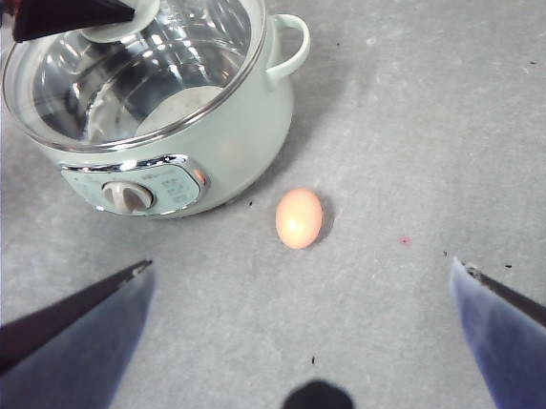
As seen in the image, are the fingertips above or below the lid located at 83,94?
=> The fingertips appear below the lid located at 83,94 in the image.
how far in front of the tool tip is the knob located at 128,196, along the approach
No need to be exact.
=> About 214 millimeters along the axis.
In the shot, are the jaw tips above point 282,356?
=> Yes.
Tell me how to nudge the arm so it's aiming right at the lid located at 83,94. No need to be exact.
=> About 234 millimeters left and 2 millimeters up.
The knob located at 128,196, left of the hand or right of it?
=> Left for the knob located at 128,196.
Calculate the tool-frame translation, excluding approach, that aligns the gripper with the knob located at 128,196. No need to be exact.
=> It's 152 millimeters left and 63 millimeters down in the gripper's frame.
